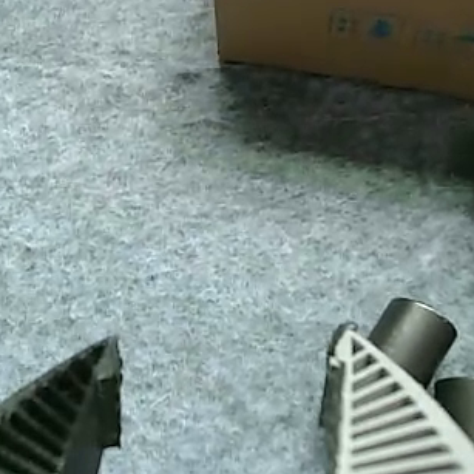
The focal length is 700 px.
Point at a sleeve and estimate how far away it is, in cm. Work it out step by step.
Position in the image: (411, 331)
Edges: (381, 314), (442, 357)
Apparent span = √((442 - 381)² + (357 - 314)²) = 75 px
True span ≈ 1.7 cm
Depth = focal length · true span / apparent span = 700 · 1.7 / 75 = 15.9 cm
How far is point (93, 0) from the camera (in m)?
0.234
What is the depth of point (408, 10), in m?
0.175
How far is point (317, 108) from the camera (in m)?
0.208
